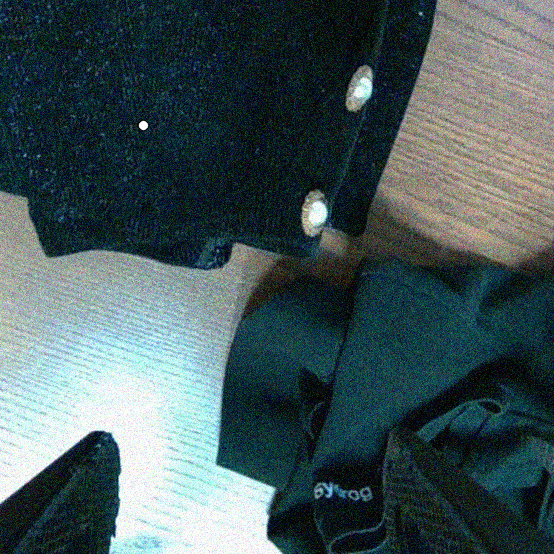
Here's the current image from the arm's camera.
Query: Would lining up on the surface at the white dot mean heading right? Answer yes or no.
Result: no
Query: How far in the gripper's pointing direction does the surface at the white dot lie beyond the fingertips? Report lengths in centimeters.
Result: 21.1
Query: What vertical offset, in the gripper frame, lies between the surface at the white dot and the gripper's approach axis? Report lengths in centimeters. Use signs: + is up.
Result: 2.7
